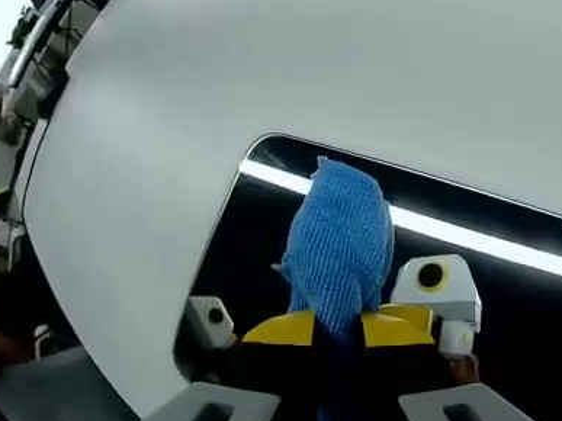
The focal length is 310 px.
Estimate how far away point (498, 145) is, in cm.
13.3
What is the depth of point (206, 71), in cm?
22.6
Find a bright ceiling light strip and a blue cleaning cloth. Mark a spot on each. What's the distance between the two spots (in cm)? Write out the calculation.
Bright ceiling light strip: at (410, 221), depth ≈ 13.2 cm
Blue cleaning cloth: at (336, 264), depth ≈ 10.5 cm
Offset in the image plane ≈ 3.6 cm
Depth offset = 13.2 - 10.5 = 2.7 cm
Distance = sqrt(offset in the image plane^2 + depth offset^2) = sqrt(3.6^2 + 2.7^2) = 4.5 cm
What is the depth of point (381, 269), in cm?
11.0
